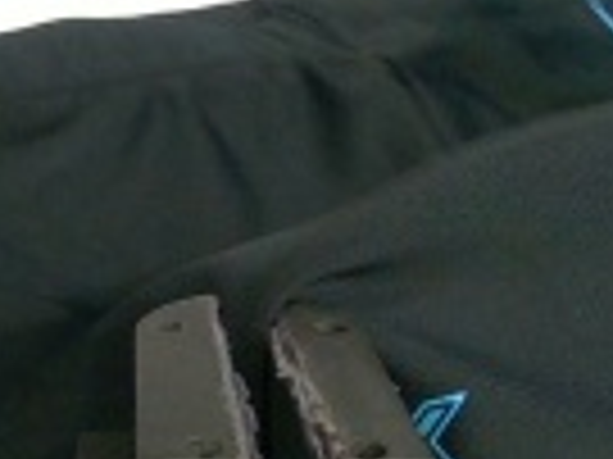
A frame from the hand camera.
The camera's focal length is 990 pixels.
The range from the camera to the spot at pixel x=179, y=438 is 8 cm.
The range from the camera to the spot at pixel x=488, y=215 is 14 cm.
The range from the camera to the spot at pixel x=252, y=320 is 12 cm.
